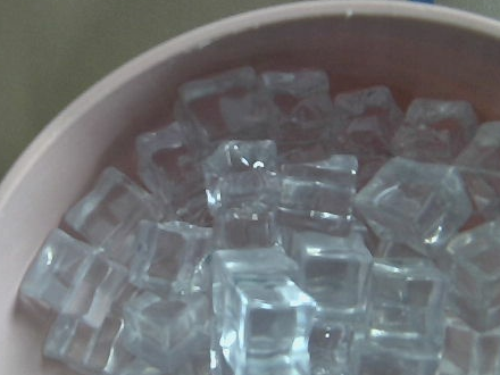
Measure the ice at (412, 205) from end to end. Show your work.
Real span ≈ 2.9 cm
Edge pixels: (381, 238), (451, 167)
Span in pixels = √((451 - 381)² + (238 - 167)²) = 100 px
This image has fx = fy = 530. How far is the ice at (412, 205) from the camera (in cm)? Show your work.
Distance = focal length · real span / span in pixels = 530 · 2.9 / 100 = 15.4 cm
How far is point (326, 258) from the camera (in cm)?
15.6
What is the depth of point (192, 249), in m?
0.171
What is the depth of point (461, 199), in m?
0.154
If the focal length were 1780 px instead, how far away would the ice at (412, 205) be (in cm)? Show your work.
Distance = focal length · real span / span in pixels = 1780 · 2.9 / 100 = 51.6 cm
